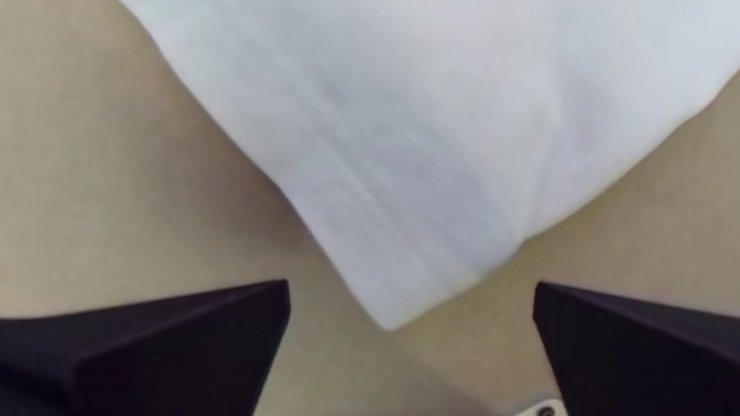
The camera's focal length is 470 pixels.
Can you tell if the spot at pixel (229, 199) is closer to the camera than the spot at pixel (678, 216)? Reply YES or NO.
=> YES.
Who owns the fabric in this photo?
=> Can't tell from the photo
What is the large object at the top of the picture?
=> A white piece of cloth
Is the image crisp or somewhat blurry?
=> Somewhat blurry
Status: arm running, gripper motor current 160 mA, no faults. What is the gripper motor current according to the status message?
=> The gripper motor current is 160 mA.
